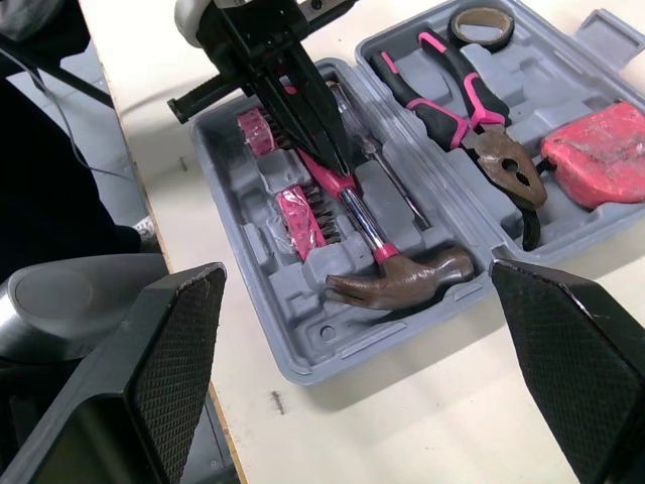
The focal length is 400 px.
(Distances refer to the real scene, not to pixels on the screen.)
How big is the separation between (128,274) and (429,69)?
0.331m

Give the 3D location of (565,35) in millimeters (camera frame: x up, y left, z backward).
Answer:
(131, -156, -248)

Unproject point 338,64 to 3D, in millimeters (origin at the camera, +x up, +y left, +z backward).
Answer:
(125, -11, -277)

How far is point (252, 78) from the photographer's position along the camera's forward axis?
0.678ft

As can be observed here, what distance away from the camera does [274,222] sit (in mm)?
233

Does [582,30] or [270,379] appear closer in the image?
[270,379]

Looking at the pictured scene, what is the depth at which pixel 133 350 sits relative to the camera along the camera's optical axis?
0.061 m

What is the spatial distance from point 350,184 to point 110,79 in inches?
10.31

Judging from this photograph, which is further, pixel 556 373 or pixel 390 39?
pixel 390 39

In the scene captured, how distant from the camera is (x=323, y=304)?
20.8cm

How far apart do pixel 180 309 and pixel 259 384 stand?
14.5 centimetres

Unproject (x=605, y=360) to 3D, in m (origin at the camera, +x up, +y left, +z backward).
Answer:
(-0.019, -0.045, -0.062)

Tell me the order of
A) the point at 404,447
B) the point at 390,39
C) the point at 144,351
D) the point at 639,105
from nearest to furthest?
the point at 144,351 → the point at 404,447 → the point at 639,105 → the point at 390,39

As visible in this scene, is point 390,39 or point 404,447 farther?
point 390,39

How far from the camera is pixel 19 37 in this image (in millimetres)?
759

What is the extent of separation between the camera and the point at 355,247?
21.5cm

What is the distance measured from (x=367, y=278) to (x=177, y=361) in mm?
137

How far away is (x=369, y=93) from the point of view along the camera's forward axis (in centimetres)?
26.3

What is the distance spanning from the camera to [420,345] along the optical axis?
19.2cm

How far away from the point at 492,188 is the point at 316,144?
99 millimetres

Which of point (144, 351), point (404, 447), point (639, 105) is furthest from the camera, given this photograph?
point (639, 105)

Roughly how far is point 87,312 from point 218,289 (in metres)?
0.299

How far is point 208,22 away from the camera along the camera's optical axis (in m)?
0.188
